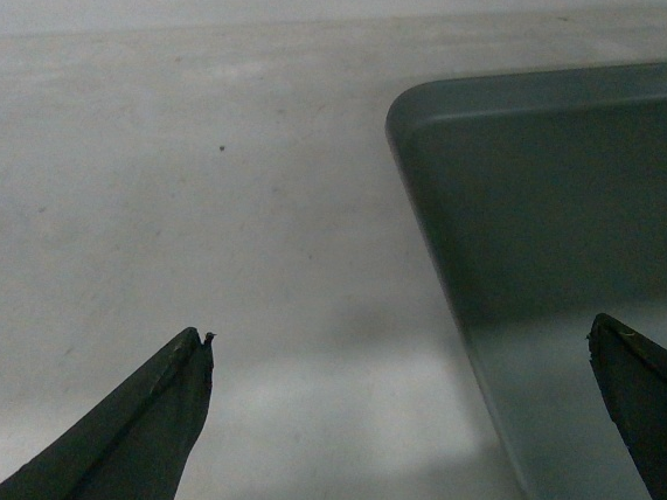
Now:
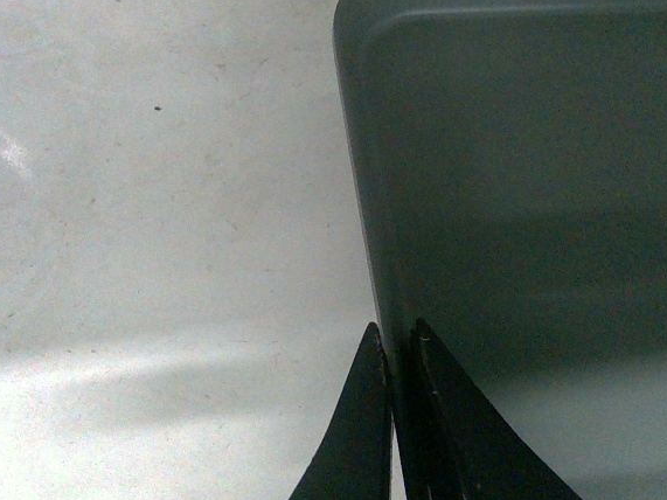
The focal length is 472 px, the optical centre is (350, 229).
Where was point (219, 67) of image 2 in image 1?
[278, 112]
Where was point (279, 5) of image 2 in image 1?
[331, 62]
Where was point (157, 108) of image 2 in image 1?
[221, 148]
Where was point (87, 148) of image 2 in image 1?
[151, 184]
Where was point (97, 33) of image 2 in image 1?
[158, 86]
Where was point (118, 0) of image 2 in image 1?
[178, 59]
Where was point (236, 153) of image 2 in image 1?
[303, 186]
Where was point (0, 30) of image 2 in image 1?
[65, 85]
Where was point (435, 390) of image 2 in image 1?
on the gripper
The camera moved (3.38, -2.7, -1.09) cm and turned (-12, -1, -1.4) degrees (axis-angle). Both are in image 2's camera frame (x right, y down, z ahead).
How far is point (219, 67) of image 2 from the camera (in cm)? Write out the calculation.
Match in image 1: (278, 112)
Lens distortion: small
With the camera's turn undone = (278, 112) rotated by (12, 1, 1.4) degrees = (285, -2)
Shift in y = -2 - 67 = -69 px
Pixels from centre = -2 - 229 = -231 px
Depth = (focal length · move down - pixels from centre · move ahead) / shift = (472 · (-2.7) - (-231) · (-1.09)) / (-69) = (-1274.4 - 251.79) / (-69) = -1526.19 / (-69) = 22.1 cm
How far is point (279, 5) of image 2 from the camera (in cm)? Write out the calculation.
Match in image 1: (331, 62)
Lens distortion: small
With the camera's turn undone = (331, 62) rotated by (12, 1, 1.4) degrees = (344, -60)
Shift in x = 344 - 279 = 65 px
Pixels from centre = 344 - 350 = -6 px
Depth = (focal length · move right - pixels from centre · move ahead) / shift = (472 · 3.38 - (-6) · (-1.09)) / 65 = (1595.36 - 6.54) / 65 = 1588.82 / 65 = 24.4 cm
